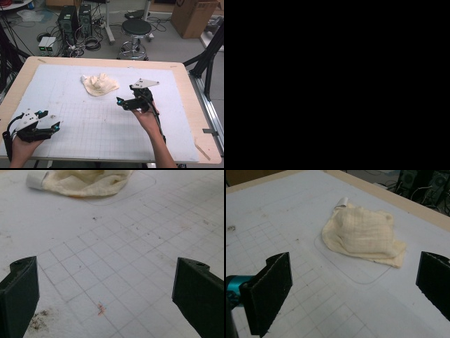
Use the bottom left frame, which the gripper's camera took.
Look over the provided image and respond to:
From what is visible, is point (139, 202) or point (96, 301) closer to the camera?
point (96, 301)

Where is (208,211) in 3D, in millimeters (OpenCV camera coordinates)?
(136, -60, 297)

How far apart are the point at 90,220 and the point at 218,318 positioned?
21.3cm

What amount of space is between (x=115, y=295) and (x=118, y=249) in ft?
0.212

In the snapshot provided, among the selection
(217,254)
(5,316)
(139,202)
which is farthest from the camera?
(139,202)

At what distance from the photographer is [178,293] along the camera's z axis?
4.02 inches

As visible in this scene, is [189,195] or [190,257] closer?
[190,257]

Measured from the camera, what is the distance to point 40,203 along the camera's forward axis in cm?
29.0

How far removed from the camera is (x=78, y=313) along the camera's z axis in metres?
0.161

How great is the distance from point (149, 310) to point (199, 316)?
3.43 inches

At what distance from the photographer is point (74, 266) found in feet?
0.662

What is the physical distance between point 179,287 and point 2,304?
81 millimetres

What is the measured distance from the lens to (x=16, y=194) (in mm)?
309

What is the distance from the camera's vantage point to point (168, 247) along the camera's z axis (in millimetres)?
233

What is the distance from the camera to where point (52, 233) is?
9.41 inches

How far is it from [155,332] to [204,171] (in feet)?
1.178

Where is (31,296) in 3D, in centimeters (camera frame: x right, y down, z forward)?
(-3.8, 2.0, 8.7)

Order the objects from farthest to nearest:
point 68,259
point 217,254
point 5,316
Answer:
point 217,254 > point 68,259 > point 5,316

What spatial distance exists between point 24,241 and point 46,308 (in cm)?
10.3

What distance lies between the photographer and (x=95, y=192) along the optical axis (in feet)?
1.020

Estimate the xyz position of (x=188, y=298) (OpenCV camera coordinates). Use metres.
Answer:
(0.035, 0.021, 0.094)

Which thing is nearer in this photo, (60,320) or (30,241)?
(60,320)

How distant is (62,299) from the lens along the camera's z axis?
170 mm
